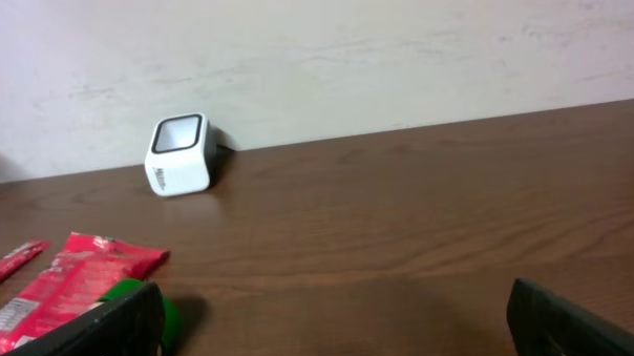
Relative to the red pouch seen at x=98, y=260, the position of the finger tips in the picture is lower.
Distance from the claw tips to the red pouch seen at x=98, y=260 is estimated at 13.7 in.
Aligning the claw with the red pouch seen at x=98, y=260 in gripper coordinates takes 9.5 in to the left and 5.5 in down.
